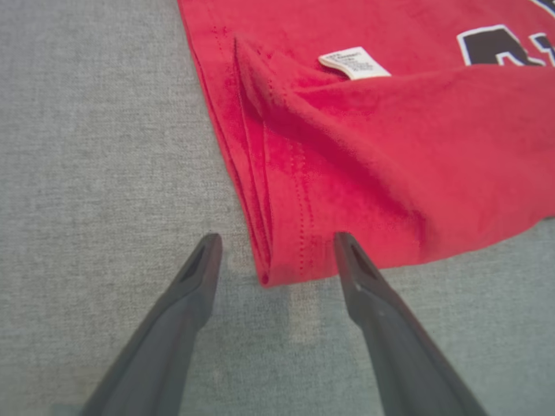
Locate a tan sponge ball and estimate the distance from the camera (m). I'd need a view that shows the tan sponge ball, and this one doesn't.
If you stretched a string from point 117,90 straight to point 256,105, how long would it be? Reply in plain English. approx 0.065 metres
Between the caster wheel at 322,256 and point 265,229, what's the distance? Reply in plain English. There isn't a caster wheel in this view.
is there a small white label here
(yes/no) Yes.
